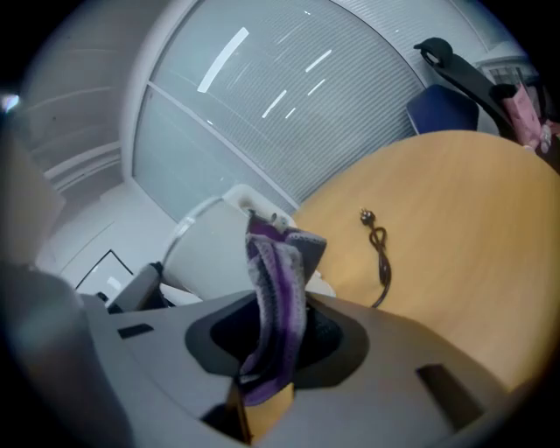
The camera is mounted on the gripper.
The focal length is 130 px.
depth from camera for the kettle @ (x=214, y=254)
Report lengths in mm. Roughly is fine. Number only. 133
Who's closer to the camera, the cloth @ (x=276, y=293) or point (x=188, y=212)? cloth @ (x=276, y=293)
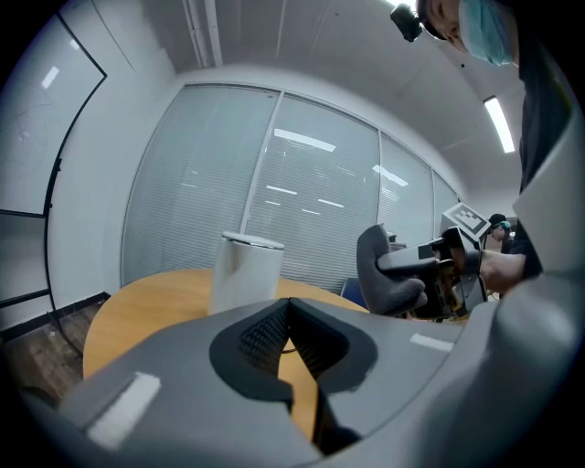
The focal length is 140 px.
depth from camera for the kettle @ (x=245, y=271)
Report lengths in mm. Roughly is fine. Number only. 214
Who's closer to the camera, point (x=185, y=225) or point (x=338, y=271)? point (x=185, y=225)
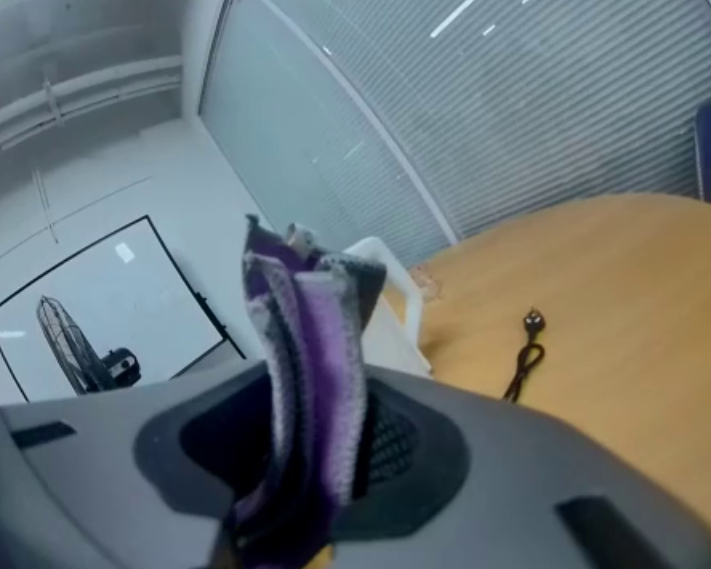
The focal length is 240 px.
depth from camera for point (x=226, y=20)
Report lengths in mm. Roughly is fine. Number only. 649
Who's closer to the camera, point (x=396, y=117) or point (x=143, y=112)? point (x=396, y=117)
